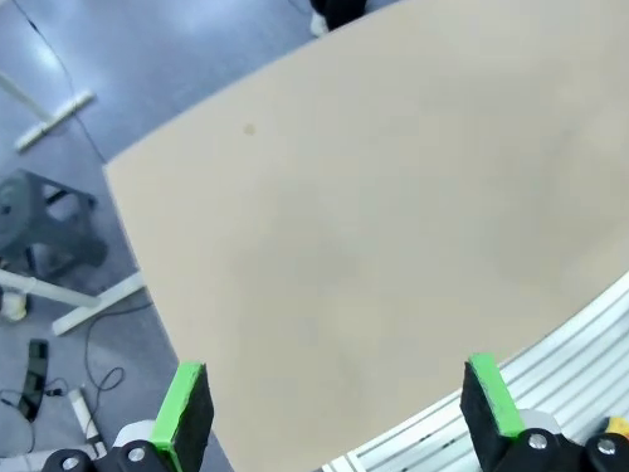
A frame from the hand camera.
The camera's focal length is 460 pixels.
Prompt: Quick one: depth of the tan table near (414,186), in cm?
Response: Roughly 65.5 centimetres

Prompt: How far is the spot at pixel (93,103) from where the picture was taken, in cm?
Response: Roughly 198.0 centimetres

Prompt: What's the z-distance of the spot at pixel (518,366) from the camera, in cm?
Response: Roughly 68.3 centimetres

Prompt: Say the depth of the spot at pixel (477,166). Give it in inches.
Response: Roughly 25.5 inches

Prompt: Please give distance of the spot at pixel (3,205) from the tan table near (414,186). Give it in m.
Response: Roughly 1.490 metres

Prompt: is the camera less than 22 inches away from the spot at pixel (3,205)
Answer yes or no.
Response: No

